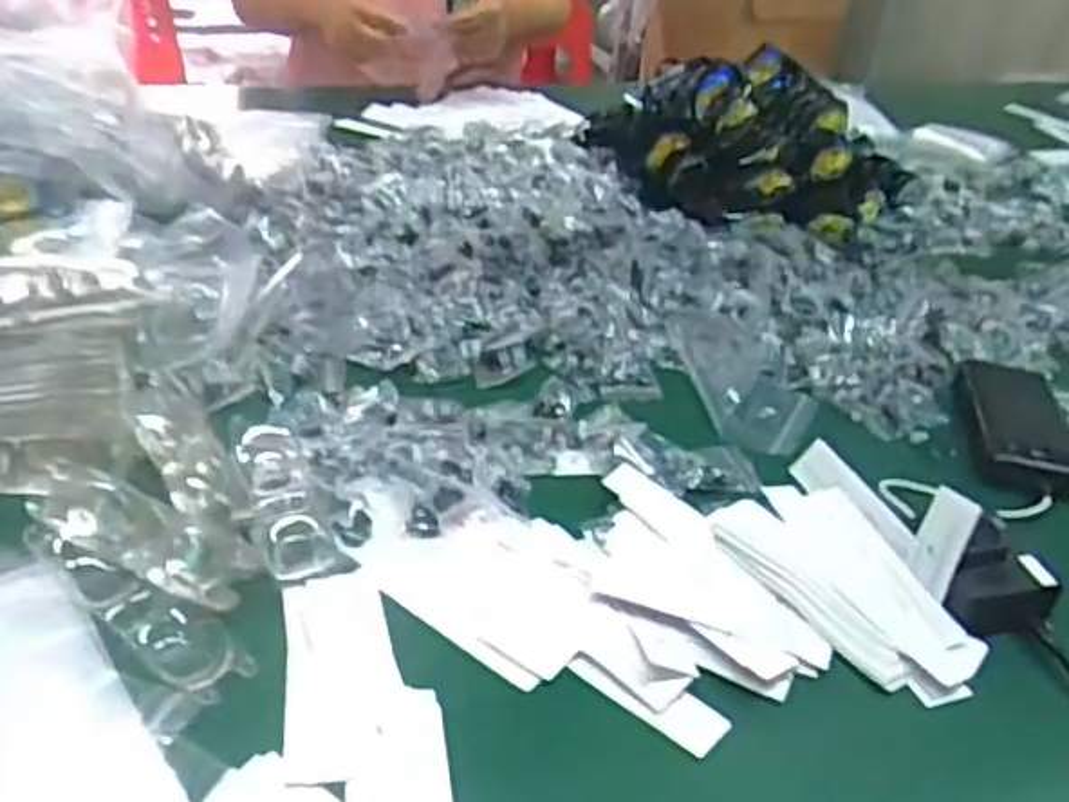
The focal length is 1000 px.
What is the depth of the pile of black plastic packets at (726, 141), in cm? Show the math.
Edges: (579, 141), (871, 143)
True size ≈ 33.1 cm
Size in pixels = √((871 − 579)² + (143 − 141)²) = 292 px
Distance from the camera = focal length × true size / size in pixels = 1000 × 33.1 / 292 = 113.4 cm
